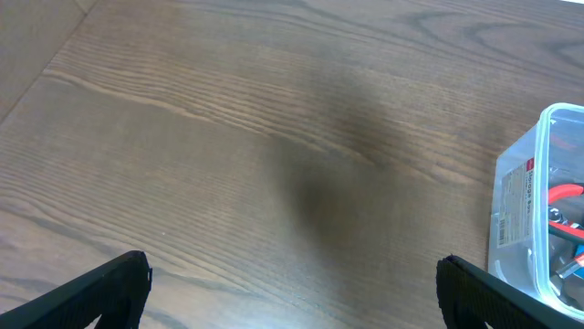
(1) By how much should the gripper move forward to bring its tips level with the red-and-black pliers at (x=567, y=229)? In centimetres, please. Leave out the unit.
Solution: 16.2
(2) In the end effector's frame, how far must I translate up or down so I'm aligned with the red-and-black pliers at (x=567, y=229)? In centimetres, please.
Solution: down 11.2
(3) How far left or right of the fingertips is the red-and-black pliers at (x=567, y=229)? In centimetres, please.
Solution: right 27.0
